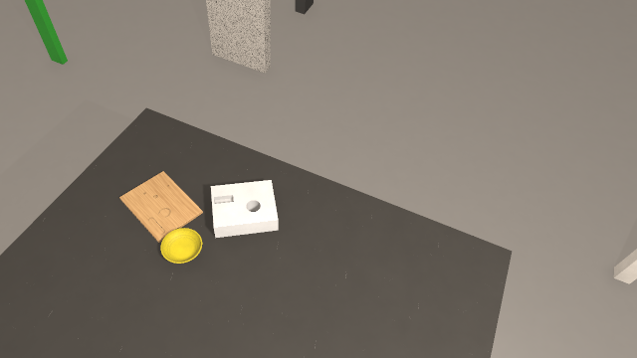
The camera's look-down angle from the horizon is 52°.
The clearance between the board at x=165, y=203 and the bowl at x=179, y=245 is 1.0 centimetres.
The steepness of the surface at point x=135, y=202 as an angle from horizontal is 0°.
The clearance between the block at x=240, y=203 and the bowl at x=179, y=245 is 3.0 centimetres.
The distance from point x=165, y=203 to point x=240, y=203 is 18.1 centimetres.
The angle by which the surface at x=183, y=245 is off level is 0°.
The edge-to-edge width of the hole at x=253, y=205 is 3.2 centimetres.
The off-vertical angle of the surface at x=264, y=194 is 90°.
